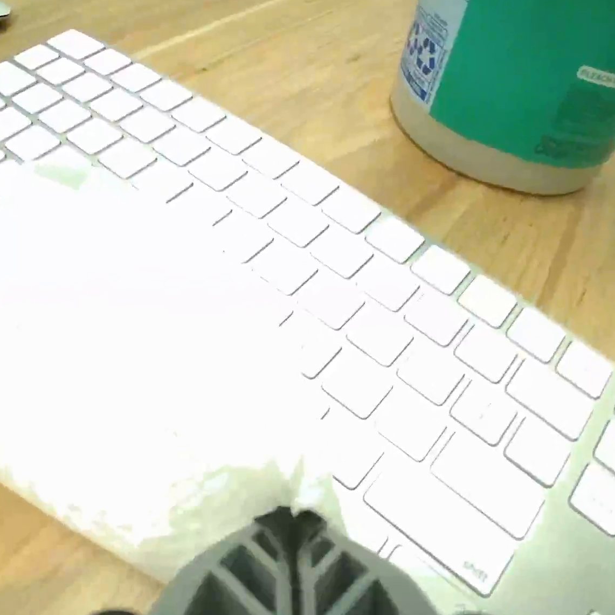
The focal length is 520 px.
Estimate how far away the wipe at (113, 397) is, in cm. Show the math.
Actual span ≈ 9.0 cm
Edges: (43, 512), (210, 241)
Apparent span = √((210 − 43)² + (512 − 241)²) = 318 px
Depth = focal length × actual span ÷ apparent span = 520 × 9.0 ÷ 318 = 14.7 cm
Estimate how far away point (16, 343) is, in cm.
13.0
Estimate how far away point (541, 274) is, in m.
0.196
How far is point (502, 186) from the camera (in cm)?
21.7
